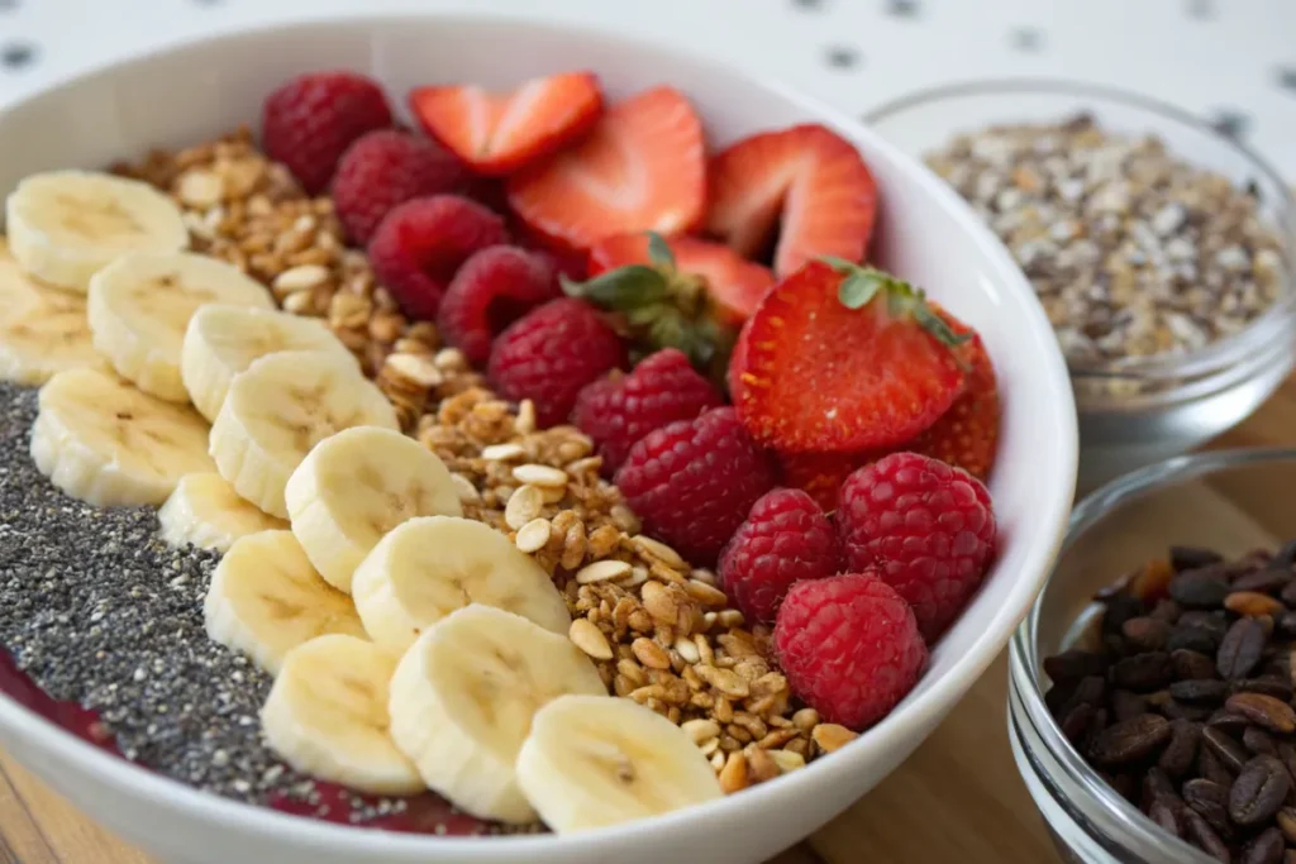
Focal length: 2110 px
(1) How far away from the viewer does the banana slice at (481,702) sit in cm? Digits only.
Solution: 28.4
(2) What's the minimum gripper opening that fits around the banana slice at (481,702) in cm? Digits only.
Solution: 2.9
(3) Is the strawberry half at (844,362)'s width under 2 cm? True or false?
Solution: False.
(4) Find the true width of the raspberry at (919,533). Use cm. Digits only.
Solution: 2.3
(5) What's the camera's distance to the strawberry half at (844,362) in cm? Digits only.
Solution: 33.5
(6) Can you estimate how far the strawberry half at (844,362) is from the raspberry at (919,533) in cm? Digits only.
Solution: 3.6
